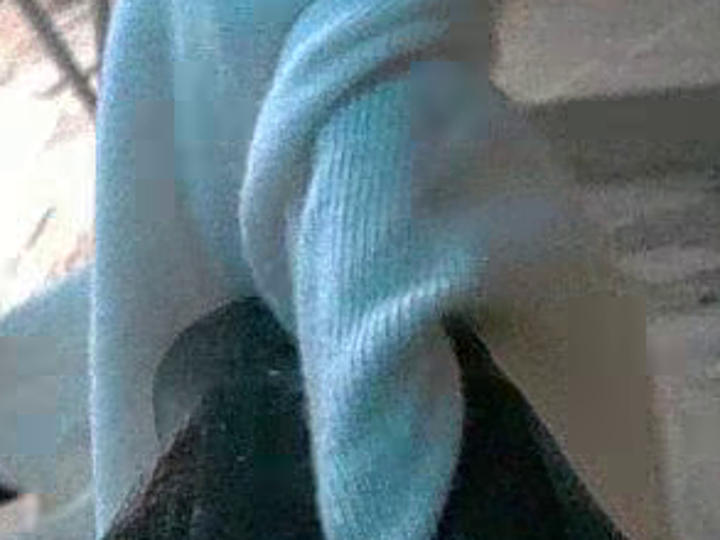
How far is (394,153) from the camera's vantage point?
7.0 cm

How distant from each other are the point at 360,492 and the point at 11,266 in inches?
61.52

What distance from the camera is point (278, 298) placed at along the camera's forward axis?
79 millimetres

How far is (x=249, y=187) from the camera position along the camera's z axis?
80 millimetres

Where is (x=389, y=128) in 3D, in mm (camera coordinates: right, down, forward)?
(2, -10, 71)

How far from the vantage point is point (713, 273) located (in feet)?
4.175

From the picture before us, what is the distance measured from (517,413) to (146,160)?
0.049 meters

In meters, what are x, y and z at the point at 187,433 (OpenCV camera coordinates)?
(-0.012, 0.011, 0.066)

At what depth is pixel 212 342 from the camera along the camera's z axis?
93 millimetres

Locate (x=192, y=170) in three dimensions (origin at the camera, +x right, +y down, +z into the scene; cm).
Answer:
(-1.6, -0.9, 9.5)

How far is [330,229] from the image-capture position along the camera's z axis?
0.228ft

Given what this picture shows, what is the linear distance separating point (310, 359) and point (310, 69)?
0.075ft

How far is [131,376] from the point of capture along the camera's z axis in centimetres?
10.7

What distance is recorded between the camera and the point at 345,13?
76 mm

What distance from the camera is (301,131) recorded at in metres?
0.075
